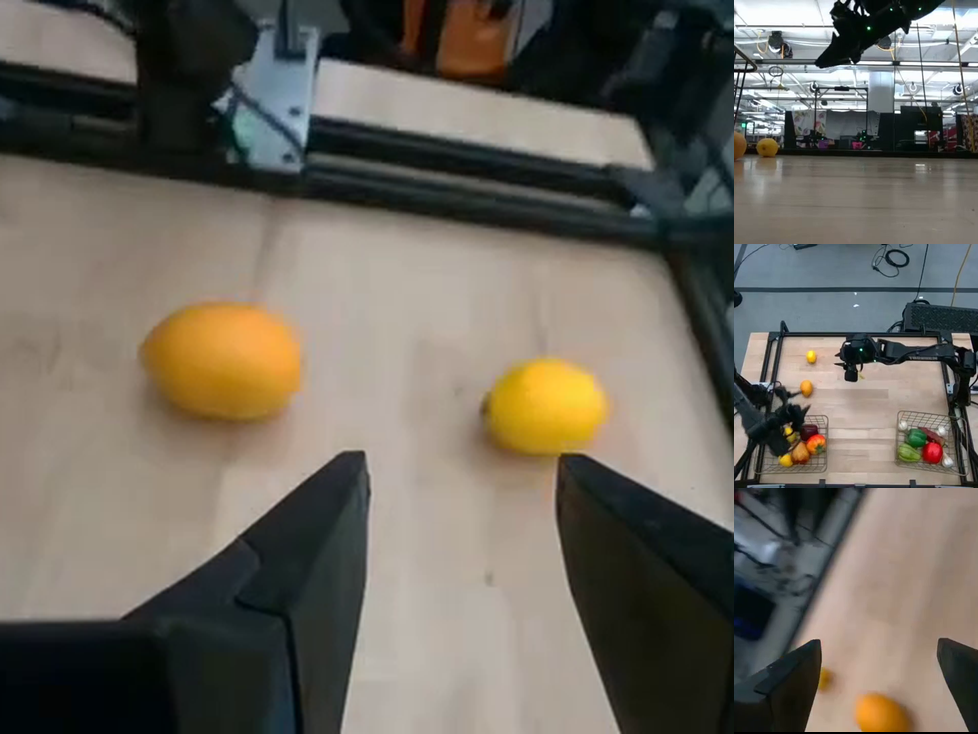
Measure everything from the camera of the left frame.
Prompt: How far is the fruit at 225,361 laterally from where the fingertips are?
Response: 0.095 metres left.

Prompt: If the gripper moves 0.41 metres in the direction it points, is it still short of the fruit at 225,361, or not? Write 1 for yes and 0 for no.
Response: 0

